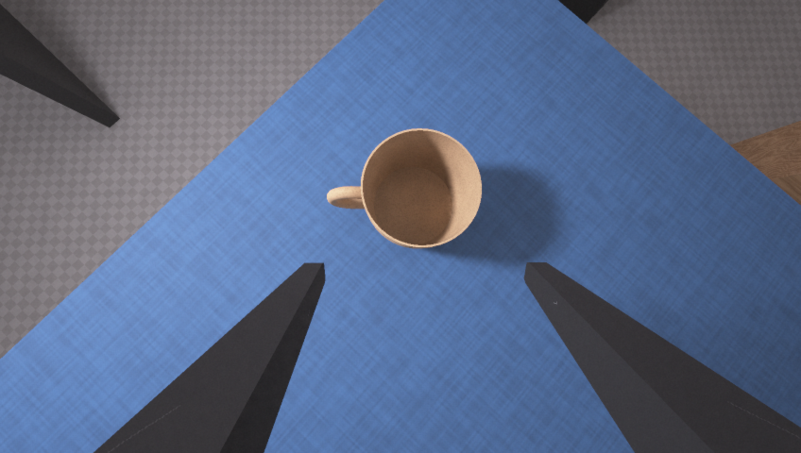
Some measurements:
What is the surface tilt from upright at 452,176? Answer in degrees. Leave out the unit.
6
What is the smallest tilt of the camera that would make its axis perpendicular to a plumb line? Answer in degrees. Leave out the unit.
83
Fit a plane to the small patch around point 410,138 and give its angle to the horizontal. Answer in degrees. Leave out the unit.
89
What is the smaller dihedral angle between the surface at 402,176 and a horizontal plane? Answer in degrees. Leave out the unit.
0
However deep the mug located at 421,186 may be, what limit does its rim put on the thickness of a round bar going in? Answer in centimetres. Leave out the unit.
8.9
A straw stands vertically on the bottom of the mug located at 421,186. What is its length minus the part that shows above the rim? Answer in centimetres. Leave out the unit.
7.4
